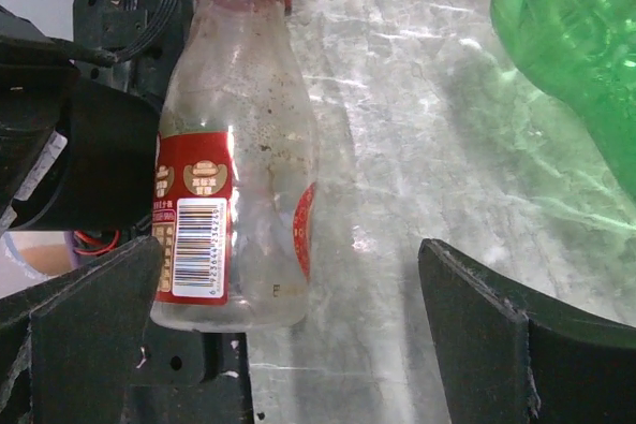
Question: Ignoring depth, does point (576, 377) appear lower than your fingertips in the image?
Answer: Yes.

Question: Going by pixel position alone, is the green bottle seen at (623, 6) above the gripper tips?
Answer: Yes.

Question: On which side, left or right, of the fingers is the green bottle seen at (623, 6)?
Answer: To center on the green bottle seen at (623, 6), the arm must translate right.

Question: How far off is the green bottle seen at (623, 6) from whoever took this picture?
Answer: From where the picture was taken, the green bottle seen at (623, 6) is about 10.8cm away.

